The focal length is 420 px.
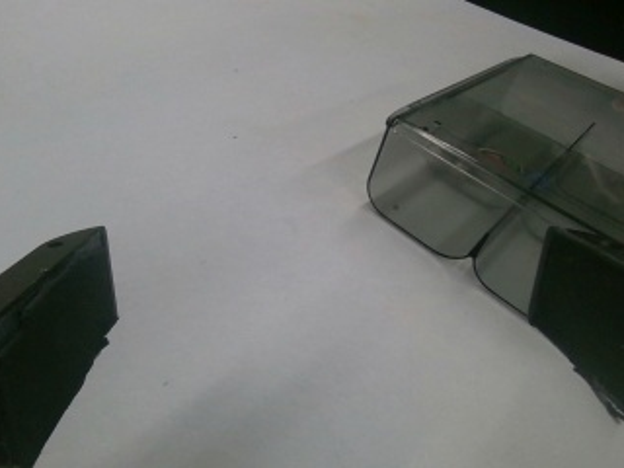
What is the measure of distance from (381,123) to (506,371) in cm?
18.0

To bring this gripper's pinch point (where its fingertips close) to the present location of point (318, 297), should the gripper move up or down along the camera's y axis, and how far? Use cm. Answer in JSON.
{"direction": "down", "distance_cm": 2.4}

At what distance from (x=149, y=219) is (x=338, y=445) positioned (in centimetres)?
11.8

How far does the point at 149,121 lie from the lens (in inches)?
9.15

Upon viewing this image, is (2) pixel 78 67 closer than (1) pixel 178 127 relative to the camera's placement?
No

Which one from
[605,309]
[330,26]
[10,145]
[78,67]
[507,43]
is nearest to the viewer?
[605,309]

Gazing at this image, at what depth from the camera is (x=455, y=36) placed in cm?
47.8

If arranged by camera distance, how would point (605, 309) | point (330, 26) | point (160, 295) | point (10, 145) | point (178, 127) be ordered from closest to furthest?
point (605, 309) < point (160, 295) < point (10, 145) < point (178, 127) < point (330, 26)

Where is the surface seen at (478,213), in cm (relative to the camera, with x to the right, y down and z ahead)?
(6.9, -0.9, 18.2)

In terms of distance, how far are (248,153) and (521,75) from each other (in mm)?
205

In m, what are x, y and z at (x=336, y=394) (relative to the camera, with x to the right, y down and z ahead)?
(0.008, 0.054, 0.143)

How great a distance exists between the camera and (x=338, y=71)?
34.2 centimetres

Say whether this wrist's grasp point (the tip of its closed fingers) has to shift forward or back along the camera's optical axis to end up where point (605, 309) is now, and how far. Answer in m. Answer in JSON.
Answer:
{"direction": "back", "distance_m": 0.033}

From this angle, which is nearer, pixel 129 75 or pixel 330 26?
pixel 129 75

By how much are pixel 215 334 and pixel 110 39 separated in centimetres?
25.6

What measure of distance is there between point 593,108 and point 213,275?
27.2 centimetres

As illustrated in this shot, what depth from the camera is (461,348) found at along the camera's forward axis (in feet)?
0.560

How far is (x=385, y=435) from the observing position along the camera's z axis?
13.8 cm

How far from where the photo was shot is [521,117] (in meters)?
0.323

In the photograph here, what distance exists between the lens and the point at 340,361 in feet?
0.503

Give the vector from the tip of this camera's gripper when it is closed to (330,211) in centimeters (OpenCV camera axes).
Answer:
(0.8, -1.3, 10.1)

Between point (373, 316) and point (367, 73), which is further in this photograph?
point (367, 73)

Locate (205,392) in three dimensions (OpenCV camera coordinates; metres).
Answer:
(-0.034, 0.051, 0.132)

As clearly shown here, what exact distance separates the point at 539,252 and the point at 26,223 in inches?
8.09

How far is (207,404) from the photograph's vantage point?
0.426 feet

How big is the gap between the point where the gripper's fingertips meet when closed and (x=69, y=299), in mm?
61

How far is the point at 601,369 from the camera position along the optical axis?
0.262 ft
